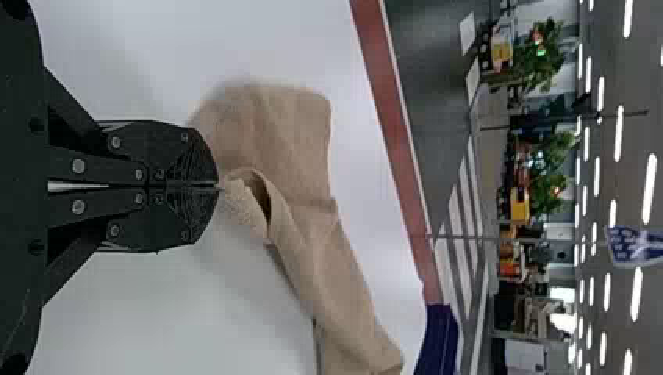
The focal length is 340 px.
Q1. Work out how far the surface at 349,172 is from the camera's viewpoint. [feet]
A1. 1.6 ft.

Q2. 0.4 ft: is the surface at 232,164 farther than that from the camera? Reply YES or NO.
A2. YES.

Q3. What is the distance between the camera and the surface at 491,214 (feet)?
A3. 25.9 ft.

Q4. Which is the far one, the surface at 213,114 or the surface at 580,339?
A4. The surface at 580,339.

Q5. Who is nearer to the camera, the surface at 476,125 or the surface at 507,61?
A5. The surface at 476,125.

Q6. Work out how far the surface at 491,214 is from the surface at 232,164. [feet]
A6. 28.1 ft.

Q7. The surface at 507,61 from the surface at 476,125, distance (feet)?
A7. 8.2 ft.

